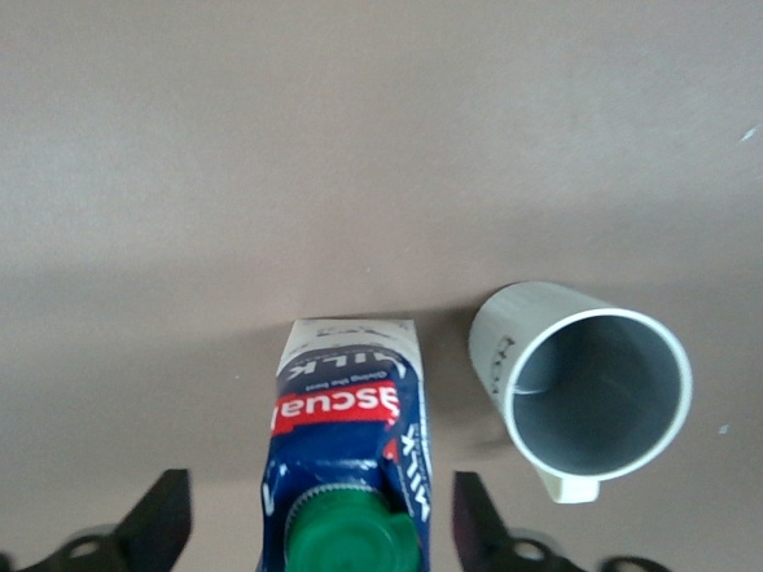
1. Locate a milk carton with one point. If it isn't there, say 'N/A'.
345,484
